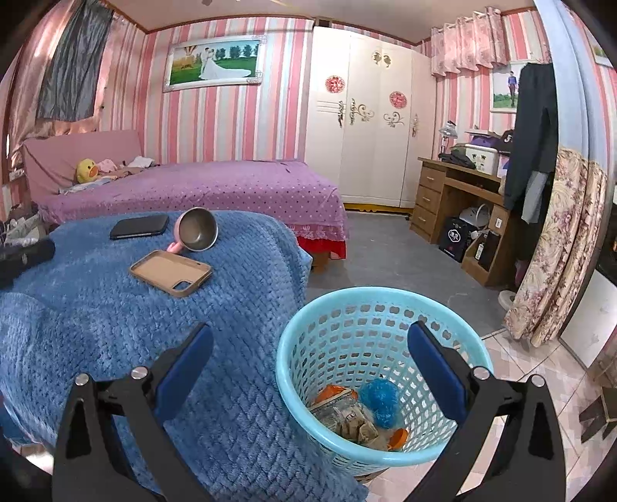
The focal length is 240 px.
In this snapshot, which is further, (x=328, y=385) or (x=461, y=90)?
(x=461, y=90)

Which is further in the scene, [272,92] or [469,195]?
[272,92]

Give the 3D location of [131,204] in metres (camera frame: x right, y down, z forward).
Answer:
(-0.930, -0.253, 0.970)

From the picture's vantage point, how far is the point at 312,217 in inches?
45.42

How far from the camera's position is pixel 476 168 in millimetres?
1610

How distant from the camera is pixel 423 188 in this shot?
6.652 ft

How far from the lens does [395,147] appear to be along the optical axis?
2.416 meters

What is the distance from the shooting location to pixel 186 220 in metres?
0.379

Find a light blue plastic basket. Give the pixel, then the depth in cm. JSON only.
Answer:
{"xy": [385, 309], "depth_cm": 33.7}

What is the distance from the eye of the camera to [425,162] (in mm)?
1960

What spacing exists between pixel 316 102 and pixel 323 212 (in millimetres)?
1661

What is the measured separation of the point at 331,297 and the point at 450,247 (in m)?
1.838

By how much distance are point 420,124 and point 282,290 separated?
9.458 ft

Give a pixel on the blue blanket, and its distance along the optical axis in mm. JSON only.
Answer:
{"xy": [115, 328], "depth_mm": 207}

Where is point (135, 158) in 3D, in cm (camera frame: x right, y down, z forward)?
(-226.0, -124.1, 230.9)

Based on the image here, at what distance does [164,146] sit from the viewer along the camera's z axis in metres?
2.513

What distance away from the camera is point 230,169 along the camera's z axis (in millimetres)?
1647

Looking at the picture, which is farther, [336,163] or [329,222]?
[336,163]

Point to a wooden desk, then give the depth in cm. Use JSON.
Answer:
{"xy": [455, 192], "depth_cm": 173.9}

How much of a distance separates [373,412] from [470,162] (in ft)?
6.774
